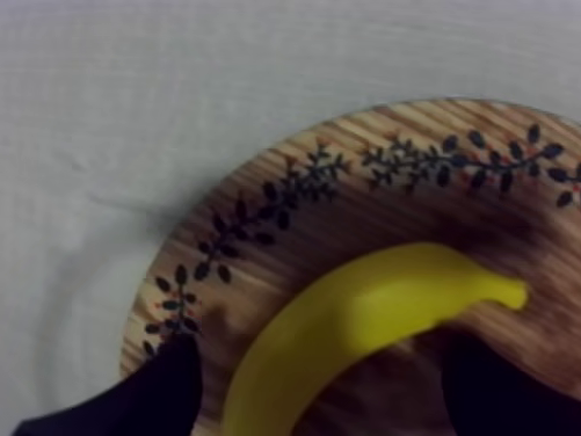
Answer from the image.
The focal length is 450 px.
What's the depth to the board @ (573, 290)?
Roughly 6.2 inches from the viewpoint.
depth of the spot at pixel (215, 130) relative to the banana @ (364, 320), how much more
Around 1.3 inches, I think.
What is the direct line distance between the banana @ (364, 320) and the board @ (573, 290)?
Best guess: 3.6 inches.
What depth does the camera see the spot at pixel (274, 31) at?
I'd estimate 7.0 inches.
